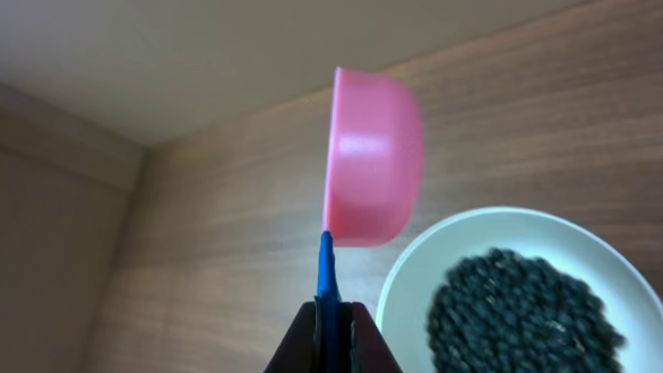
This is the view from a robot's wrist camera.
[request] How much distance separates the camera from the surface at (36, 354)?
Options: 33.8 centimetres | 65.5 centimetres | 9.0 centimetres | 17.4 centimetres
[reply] 65.5 centimetres
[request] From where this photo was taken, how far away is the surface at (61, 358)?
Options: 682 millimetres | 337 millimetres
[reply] 682 millimetres
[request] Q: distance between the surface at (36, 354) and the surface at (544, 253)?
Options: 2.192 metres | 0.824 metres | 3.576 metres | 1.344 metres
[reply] 0.824 metres
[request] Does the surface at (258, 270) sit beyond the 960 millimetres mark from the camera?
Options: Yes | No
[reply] No
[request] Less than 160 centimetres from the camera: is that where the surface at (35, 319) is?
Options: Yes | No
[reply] Yes
